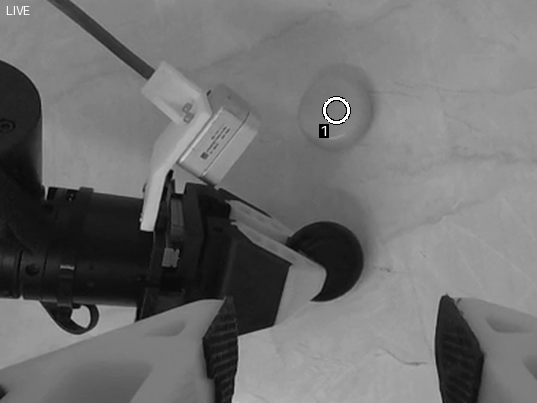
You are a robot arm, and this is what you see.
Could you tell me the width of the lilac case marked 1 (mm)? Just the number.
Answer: 50
